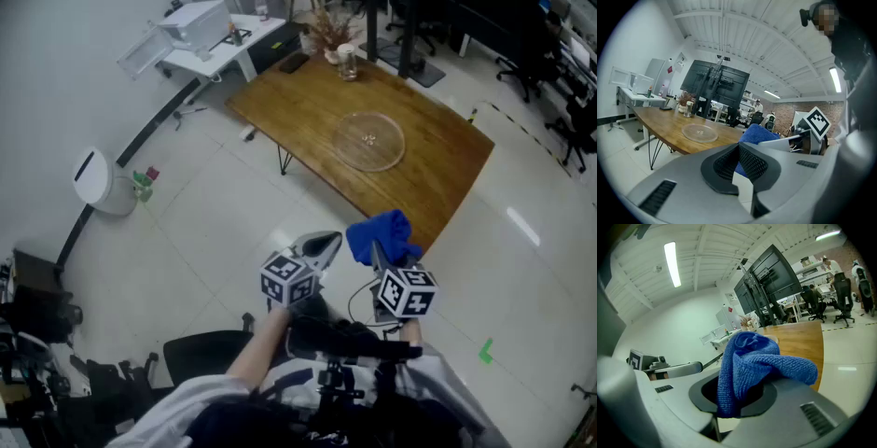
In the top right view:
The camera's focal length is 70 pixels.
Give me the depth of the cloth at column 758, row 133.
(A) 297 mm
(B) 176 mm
(B) 176 mm
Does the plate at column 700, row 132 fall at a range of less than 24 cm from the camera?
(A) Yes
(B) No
(B) No
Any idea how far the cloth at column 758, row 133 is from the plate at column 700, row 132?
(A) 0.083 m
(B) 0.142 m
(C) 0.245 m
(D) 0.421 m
(D) 0.421 m
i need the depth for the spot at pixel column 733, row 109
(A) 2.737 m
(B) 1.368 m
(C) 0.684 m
(A) 2.737 m
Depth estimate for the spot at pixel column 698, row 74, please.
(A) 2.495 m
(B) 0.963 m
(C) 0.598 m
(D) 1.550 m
(B) 0.963 m
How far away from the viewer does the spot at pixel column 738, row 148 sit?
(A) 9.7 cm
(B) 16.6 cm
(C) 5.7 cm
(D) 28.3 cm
(A) 9.7 cm
